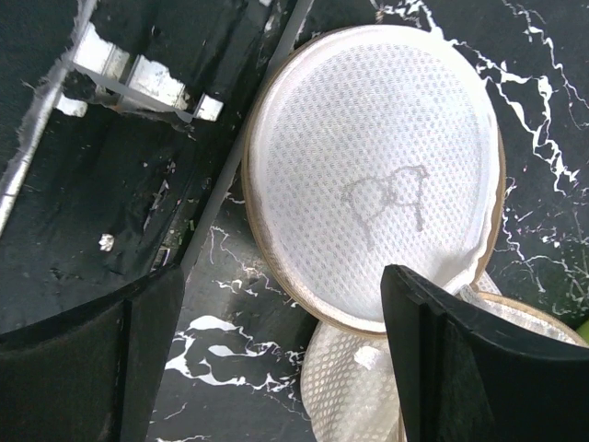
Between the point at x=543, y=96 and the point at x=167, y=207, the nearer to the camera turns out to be the point at x=167, y=207.
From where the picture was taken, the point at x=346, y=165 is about 200 mm away.
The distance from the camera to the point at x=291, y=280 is 180 mm.
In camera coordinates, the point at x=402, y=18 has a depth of 207 mm.
